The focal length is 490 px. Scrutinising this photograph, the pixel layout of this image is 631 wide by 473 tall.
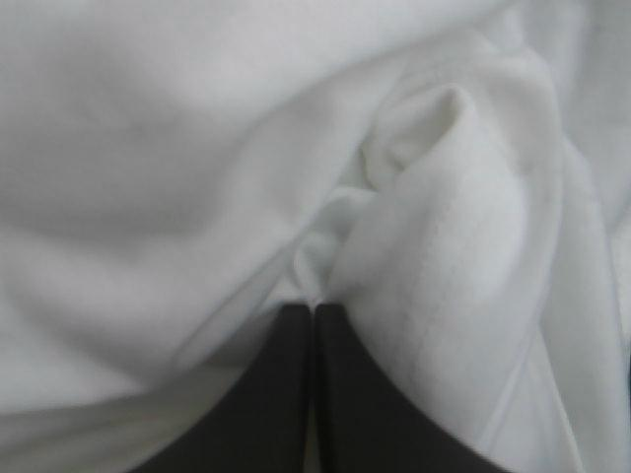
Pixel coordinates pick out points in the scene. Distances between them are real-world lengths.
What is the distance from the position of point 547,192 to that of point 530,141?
0.043 feet

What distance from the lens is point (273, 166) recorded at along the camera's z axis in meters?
0.107

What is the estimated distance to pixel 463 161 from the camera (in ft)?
0.359

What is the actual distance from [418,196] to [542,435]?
7.4 centimetres

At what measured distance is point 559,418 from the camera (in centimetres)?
13.1

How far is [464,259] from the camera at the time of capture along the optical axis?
106 millimetres

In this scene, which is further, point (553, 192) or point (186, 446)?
point (553, 192)

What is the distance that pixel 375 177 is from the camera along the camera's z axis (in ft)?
0.382

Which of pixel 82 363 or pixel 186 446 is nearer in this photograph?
pixel 186 446

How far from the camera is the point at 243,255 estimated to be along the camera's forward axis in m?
0.103

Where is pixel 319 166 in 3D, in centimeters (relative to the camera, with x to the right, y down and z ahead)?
(0.2, -1.0, 10.7)

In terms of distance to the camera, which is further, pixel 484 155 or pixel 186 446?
pixel 484 155

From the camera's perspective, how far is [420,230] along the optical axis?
0.107 m

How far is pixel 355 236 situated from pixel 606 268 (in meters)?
0.067

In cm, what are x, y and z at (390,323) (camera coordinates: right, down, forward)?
(1.7, 2.4, 10.7)

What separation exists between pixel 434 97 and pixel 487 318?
5.1 cm

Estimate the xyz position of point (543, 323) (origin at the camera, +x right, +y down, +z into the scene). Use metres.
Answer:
(0.061, 0.029, 0.129)

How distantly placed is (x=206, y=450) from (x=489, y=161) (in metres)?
0.086

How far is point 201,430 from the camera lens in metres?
0.068

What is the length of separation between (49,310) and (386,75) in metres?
0.087

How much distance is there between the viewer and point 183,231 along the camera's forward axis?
0.105 meters
